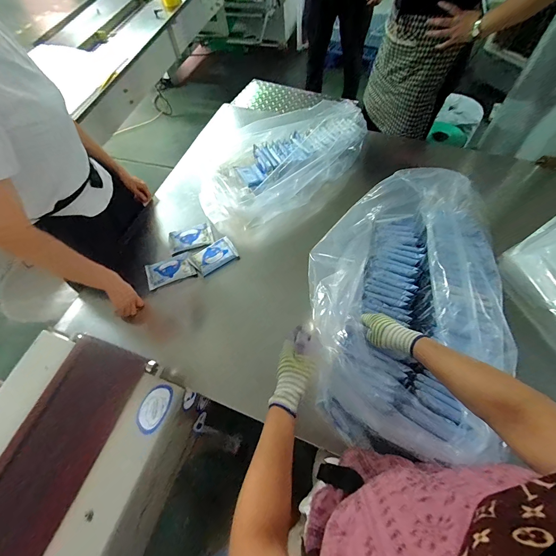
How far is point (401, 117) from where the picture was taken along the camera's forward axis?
118.5 cm

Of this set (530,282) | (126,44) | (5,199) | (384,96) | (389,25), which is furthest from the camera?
(126,44)

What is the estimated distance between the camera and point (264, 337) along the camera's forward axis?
4.655ft

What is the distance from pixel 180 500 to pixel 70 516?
726mm

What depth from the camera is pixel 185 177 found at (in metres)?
1.123

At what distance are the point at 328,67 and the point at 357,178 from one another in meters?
1.200

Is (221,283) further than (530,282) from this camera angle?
Yes

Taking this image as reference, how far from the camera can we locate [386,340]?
0.582 metres

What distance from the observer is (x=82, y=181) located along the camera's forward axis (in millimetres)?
743

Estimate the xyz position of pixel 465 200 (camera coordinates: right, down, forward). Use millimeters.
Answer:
(459, -189, 728)

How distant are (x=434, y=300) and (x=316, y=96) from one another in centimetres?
132.4

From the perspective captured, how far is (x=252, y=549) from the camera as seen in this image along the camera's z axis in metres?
0.323

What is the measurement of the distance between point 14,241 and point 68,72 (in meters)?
1.184

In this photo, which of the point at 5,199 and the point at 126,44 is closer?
the point at 5,199

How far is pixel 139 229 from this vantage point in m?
0.990

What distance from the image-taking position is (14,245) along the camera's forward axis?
593 mm

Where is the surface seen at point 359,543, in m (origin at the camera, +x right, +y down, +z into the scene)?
(0.069, 0.224, 0.251)

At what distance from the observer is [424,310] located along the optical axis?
0.695 meters

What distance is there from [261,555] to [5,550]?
615mm

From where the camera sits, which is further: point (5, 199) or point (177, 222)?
point (177, 222)

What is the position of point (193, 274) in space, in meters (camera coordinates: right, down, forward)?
(-0.253, -0.012, 0.894)

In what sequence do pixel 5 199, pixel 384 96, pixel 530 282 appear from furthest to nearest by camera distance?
pixel 384 96, pixel 530 282, pixel 5 199

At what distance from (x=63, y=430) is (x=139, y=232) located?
586 millimetres
